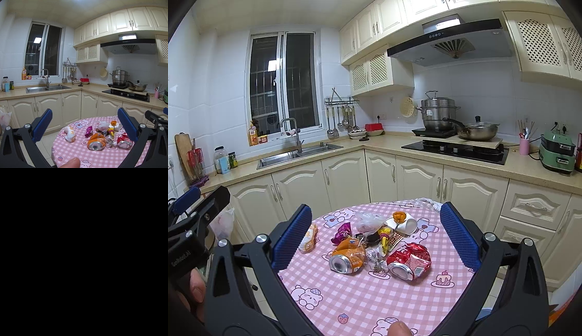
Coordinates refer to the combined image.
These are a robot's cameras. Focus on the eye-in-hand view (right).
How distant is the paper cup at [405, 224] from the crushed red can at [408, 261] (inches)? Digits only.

5.0

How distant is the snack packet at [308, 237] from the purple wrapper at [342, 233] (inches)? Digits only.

4.1

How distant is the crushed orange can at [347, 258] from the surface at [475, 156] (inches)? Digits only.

33.5

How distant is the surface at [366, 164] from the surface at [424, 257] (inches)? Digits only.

48.9

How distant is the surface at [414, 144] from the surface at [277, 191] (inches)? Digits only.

45.2

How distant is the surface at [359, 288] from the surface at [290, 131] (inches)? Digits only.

57.6

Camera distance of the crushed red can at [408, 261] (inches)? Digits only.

12.4

